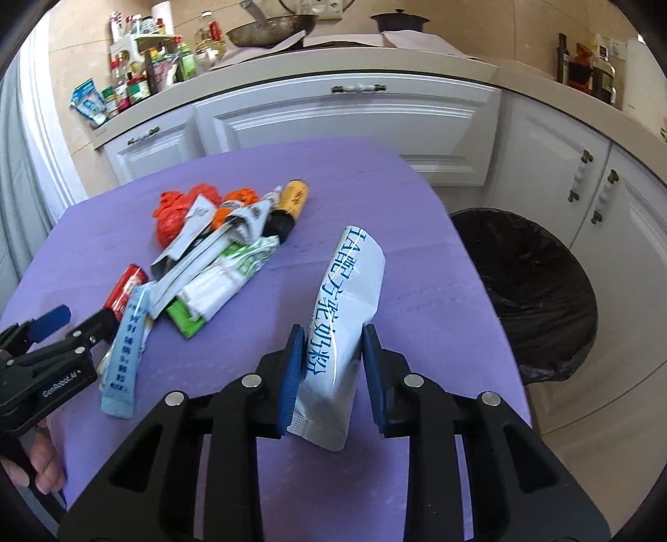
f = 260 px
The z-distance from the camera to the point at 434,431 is 5 cm.
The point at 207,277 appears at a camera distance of 15 cm.
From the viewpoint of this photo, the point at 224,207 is 19 cm away.
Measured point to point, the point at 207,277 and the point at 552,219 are 65 cm apart.
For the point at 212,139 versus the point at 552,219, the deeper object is the point at 212,139.
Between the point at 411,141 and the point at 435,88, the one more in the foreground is the point at 435,88.
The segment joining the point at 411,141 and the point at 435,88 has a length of 15 cm.
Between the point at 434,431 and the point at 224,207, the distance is 20 cm.
